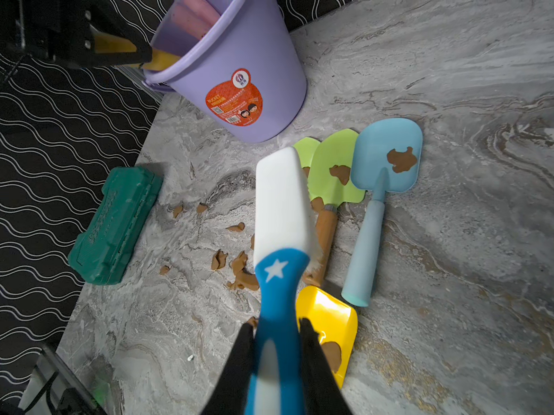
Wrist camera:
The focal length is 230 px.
Question: The white brush located at 283,201 — depth? A rough figure will do.
Answer: 14 cm or so.

Question: I need to know if the spot at pixel 453,318 is closer than 8.8 cm to the camera. Write 1 for yes and 0 for no.
Answer: 0

Question: How far is the spot at pixel 82,310 from me, looking through this camera? A rough figure will do.
Answer: It's roughly 53 cm from the lens.

Question: Compare the depth of the spot at pixel 175,246 and the spot at pixel 220,104; which is closer to the camera?
Answer: The spot at pixel 220,104 is closer.

